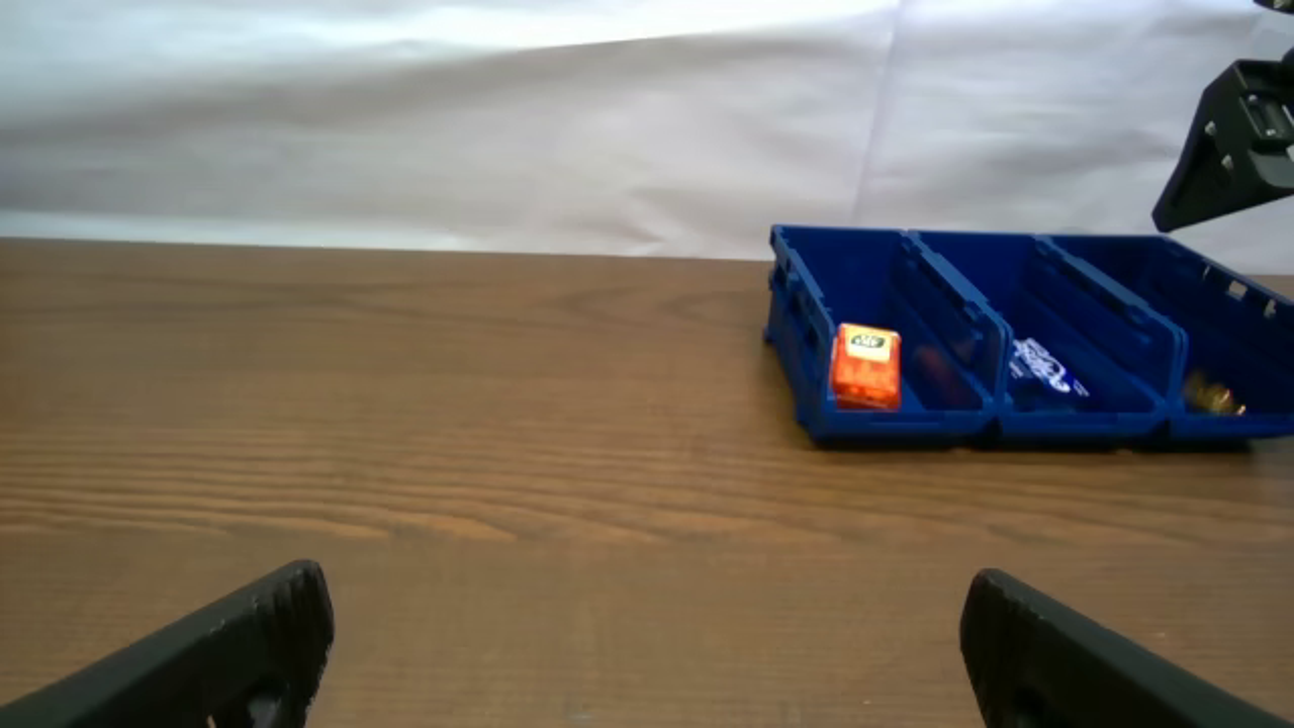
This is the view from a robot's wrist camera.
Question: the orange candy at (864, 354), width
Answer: 3.9 cm

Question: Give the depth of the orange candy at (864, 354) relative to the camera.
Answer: 39.2 cm

